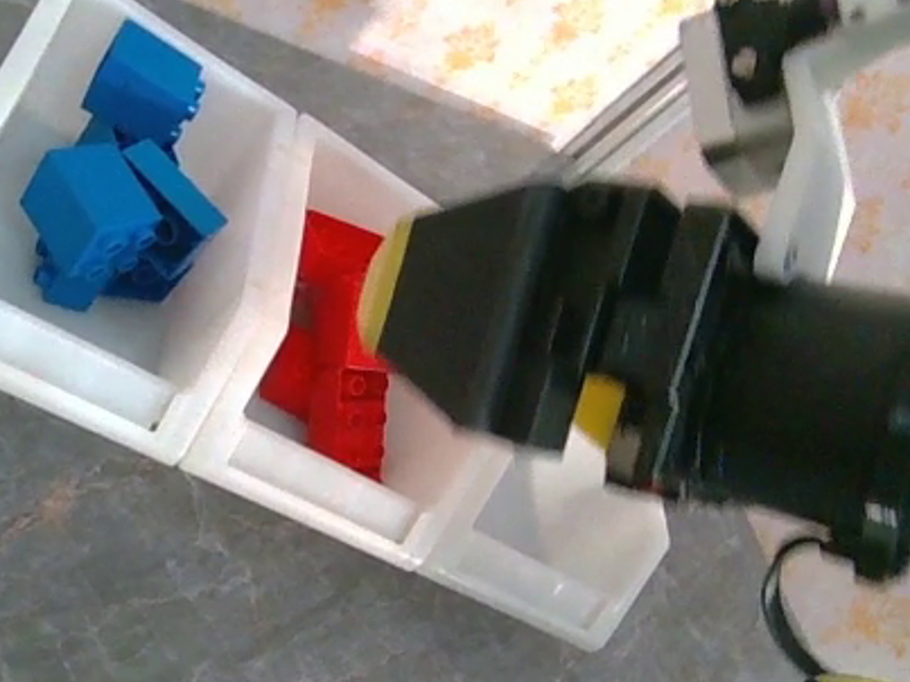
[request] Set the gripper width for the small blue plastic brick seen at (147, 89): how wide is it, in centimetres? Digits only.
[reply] 4.3
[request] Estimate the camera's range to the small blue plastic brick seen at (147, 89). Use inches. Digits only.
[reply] 14.8
